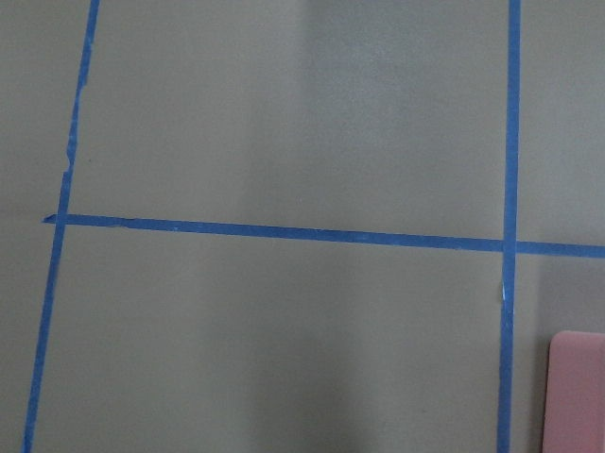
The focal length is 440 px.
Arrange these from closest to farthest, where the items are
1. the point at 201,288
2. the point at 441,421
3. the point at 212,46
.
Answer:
1. the point at 441,421
2. the point at 201,288
3. the point at 212,46

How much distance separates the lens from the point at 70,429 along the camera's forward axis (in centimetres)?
38.4

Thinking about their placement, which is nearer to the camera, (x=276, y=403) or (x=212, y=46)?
(x=276, y=403)

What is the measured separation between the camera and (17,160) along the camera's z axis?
1.389 feet

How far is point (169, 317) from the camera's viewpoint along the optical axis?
1.270 ft

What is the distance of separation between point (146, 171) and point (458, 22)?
12.43 inches

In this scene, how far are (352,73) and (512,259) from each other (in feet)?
0.701

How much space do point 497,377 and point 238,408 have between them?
8.45 inches

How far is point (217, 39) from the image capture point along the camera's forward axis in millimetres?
417

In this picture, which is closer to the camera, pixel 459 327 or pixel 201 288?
pixel 459 327

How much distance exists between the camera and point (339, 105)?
0.395 meters

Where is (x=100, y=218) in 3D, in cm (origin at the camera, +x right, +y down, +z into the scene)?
(-18.9, -0.6, 40.6)

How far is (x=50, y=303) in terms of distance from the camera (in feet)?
1.315

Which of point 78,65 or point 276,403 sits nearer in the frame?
point 276,403

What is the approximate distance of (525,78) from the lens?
14.92 inches

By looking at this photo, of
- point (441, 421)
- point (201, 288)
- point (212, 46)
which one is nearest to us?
point (441, 421)

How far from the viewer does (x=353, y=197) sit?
0.383 meters

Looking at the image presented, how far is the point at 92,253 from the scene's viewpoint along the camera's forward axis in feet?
1.320

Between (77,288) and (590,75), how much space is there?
49.1 cm

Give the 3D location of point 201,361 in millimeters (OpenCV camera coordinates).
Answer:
(-88, 119, 379)

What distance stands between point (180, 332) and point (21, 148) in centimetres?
24.1

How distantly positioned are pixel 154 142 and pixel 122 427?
256 mm

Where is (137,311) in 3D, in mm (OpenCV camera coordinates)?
(-148, 78, 391)
